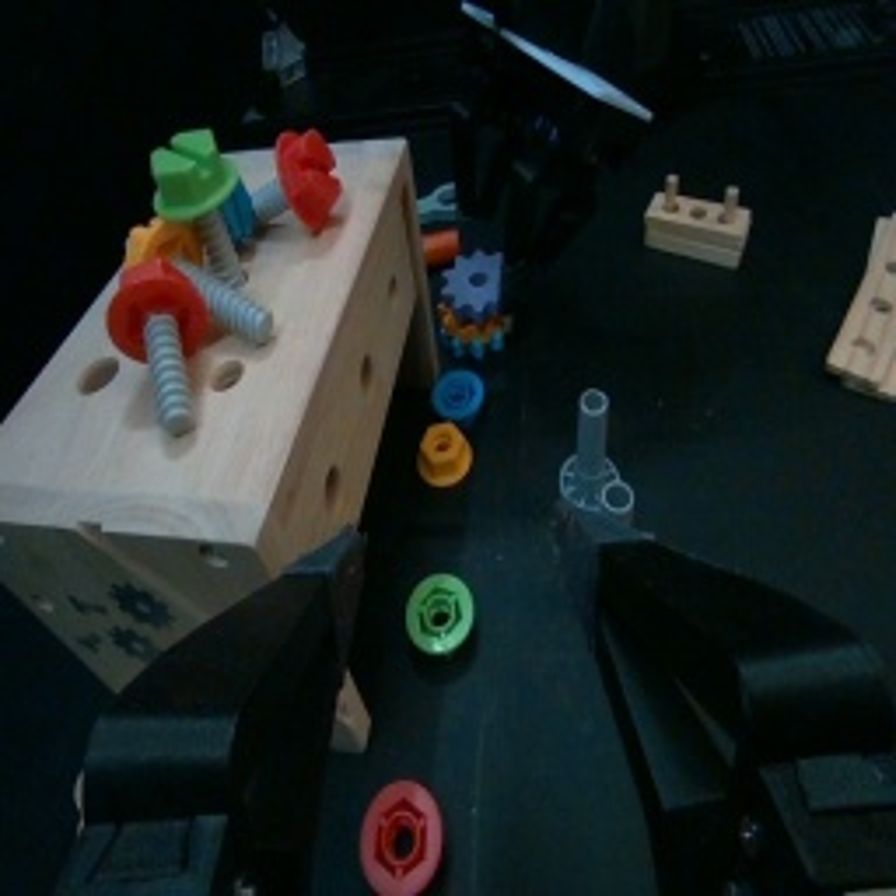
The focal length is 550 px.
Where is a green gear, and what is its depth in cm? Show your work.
Position in the image: (439, 621)
Edges: (407, 616), (474, 616)
Size in the image = 474 - 407 = 67 px
True size: about 3.1 cm
Distance from the camera = focal length * true size / size in the image = 550 * 3.1 / 67 = 25.4 cm
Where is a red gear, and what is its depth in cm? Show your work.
Position in the image: (407, 838)
Edges: (362, 838), (442, 838)
Size in the image = 442 - 362 = 80 px
True size: about 3.1 cm
Distance from the camera = focal length * true size / size in the image = 550 * 3.1 / 80 = 21.3 cm
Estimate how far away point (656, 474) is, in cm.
29.0
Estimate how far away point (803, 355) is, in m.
0.320
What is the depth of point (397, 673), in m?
0.253
